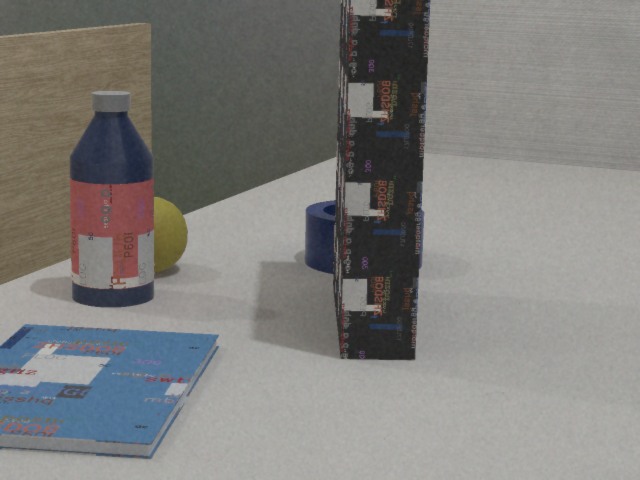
the book near <96, 388> depth from viewpoint - 81 cm
the bottle near <112, 208> depth from viewpoint - 100 cm
pixel <199, 26> depth from viewpoint - 370 cm
pixel <517, 310> depth from viewpoint - 104 cm
pixel <88, 223> depth from viewpoint - 101 cm
pixel <68, 405> depth from viewpoint - 78 cm
camera-to-pixel <145, 196> distance - 102 cm
